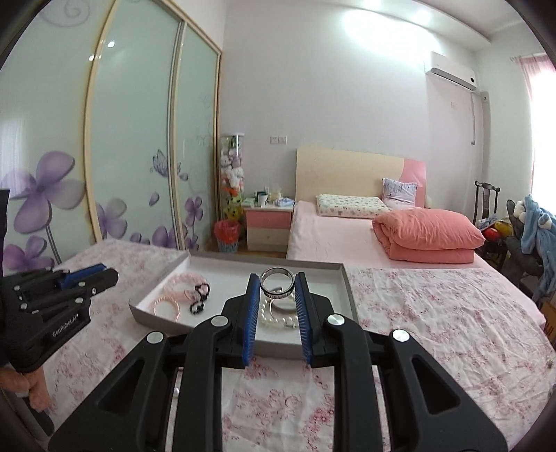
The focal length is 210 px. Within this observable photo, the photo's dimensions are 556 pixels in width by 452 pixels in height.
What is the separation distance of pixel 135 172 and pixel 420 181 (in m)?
2.615

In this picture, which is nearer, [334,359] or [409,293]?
[334,359]

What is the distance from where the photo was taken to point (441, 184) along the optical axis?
202.0cm

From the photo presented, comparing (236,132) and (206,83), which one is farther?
(236,132)

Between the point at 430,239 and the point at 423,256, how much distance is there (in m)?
0.105

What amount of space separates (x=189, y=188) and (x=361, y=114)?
187.6cm

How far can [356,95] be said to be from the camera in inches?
73.71

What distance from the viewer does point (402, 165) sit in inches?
77.76

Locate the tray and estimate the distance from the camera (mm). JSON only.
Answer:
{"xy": [349, 292], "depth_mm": 317}

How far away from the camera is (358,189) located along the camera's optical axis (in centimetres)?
210.4

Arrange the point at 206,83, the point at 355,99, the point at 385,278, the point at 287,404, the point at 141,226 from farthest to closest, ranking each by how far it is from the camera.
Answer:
1. the point at 355,99
2. the point at 206,83
3. the point at 141,226
4. the point at 385,278
5. the point at 287,404

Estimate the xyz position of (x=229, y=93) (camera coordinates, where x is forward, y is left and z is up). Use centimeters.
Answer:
(201.6, 54.1, 146.4)

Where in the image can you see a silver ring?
(276, 283)

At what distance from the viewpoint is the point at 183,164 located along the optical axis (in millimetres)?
1603

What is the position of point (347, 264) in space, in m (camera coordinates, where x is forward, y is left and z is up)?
(1.058, -0.359, -0.202)

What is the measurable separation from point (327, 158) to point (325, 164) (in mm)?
72

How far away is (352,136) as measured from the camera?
2.025 meters

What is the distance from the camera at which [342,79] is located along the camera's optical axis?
183.2cm

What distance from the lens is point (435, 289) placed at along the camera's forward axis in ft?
1.119

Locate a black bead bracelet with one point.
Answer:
(203, 293)
